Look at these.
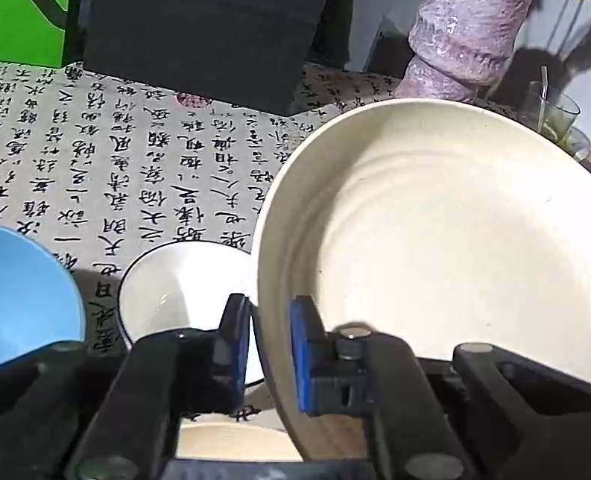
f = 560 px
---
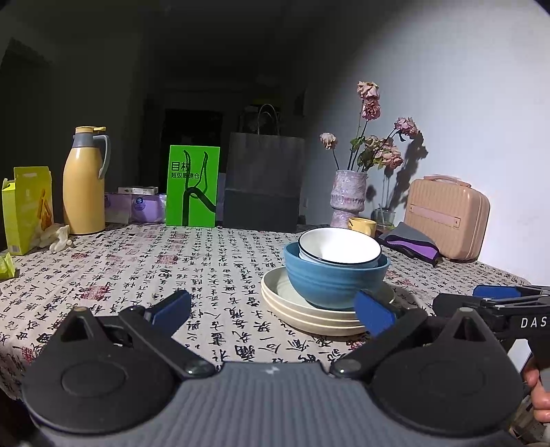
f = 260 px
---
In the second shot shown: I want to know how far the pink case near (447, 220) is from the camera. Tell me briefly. 27.7 in from the camera.
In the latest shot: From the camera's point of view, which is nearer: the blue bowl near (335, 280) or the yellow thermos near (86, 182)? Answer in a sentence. I'd say the blue bowl.
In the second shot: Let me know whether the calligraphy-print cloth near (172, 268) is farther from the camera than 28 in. no
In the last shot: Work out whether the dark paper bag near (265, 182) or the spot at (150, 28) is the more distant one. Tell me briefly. The spot at (150, 28).
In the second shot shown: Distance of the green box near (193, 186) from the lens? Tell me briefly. Approximately 33.1 in.
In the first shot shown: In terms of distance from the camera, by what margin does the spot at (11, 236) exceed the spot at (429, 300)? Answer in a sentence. The spot at (11, 236) is 4.3 in farther back.
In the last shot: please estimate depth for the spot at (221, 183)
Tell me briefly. 35.3 in, roughly.
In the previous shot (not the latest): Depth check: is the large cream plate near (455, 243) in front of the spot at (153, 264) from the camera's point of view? yes
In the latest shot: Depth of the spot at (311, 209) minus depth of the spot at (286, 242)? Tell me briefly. by 59.5 in
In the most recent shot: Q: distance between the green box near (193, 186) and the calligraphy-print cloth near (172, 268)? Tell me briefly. Roughly 16.8 in.
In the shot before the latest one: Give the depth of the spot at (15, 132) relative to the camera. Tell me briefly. Looks like 19.8 in.
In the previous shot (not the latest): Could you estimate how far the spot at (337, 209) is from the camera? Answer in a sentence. The camera is 8.5 in from the spot at (337, 209).
